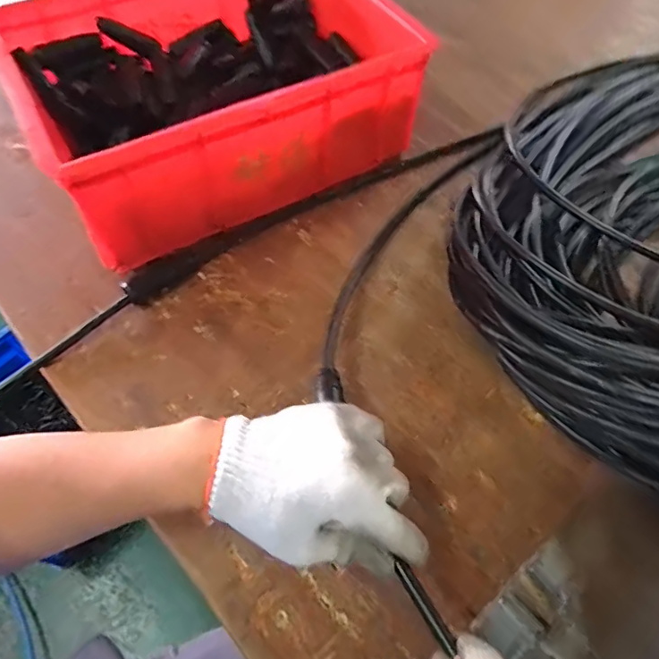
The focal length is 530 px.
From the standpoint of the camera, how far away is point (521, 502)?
0.437 meters

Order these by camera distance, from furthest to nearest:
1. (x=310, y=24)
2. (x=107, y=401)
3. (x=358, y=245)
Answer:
(x=310, y=24), (x=358, y=245), (x=107, y=401)

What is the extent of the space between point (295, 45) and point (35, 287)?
1.370 feet

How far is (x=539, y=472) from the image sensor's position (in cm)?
44.9

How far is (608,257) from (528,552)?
0.318 metres

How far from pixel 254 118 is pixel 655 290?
0.444 m

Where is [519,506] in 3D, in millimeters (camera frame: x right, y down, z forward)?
(156, 145, 436)

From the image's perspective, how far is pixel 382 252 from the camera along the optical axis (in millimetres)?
569

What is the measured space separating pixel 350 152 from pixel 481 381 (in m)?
0.298

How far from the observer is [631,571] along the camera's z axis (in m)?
0.411

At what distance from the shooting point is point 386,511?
34.3cm

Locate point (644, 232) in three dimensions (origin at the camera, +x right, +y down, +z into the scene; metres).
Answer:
(0.342, -0.105, 0.572)

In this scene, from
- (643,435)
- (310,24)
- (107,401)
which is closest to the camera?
(643,435)

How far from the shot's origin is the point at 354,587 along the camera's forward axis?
411mm

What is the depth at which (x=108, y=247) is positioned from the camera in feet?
1.732

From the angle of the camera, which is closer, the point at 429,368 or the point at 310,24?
the point at 429,368

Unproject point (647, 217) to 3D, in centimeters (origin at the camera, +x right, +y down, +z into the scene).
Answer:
(34.8, -12.2, 57.6)

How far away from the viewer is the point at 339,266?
582mm

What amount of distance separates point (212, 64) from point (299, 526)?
0.560 meters

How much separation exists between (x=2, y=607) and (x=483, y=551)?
1133mm

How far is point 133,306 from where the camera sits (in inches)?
20.86

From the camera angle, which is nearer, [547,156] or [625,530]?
[625,530]

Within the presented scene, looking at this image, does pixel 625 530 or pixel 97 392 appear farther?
pixel 97 392
